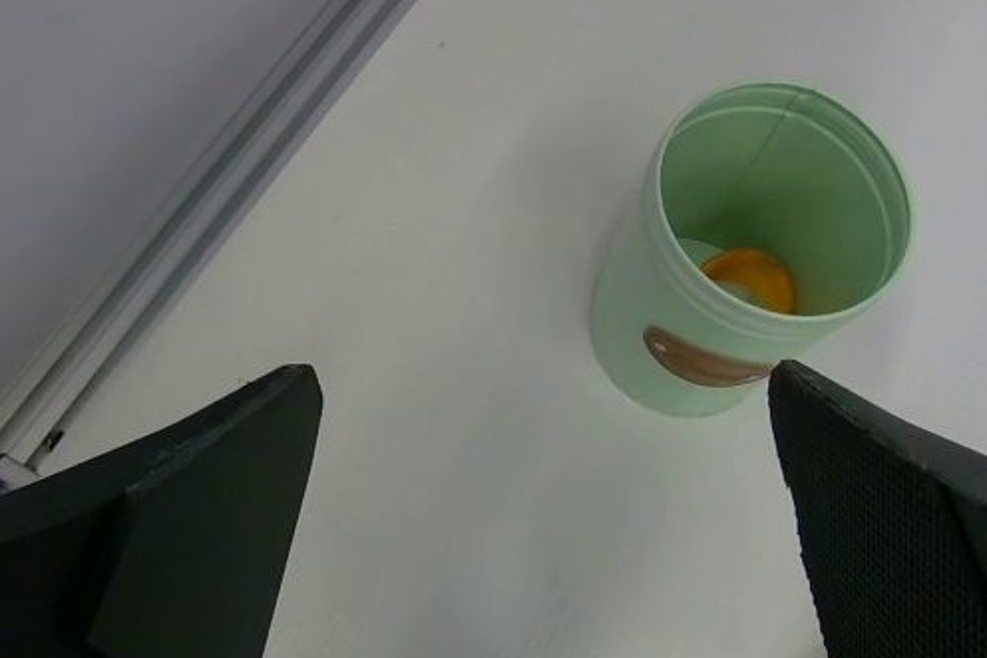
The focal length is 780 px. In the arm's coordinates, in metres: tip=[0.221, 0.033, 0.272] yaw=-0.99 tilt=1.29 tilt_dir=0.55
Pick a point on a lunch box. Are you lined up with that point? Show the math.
Lunch box: pixel (659, 291)
Going straight down, the gripper lands at: (486, 531)
Gap right in the image ≈ 0.063 m
Gap up in the image ≈ 0.082 m
Image right, in the arm's axes = (cos(yaw), sin(yaw)) = (cos(-0.99), sin(-0.99)) = (0.549, -0.836)
Image up, in the arm's axes = (-sin(yaw), cos(yaw)) = (0.836, 0.549)
Move = gap right * image right + gap up * image up = 0.063 * (0.549, -0.836) + 0.082 * (0.836, 0.549) = (0.103, -0.008) m
Goal = tip + move = (0.221, 0.033) + (0.103, -0.008) = (0.324, 0.025) m
Distance to move = sqrt(0.103^2 + (-0.008)^2) = 0.103 m
Lined up (within 0.02 m)? 0.103 >= 0.02, so no
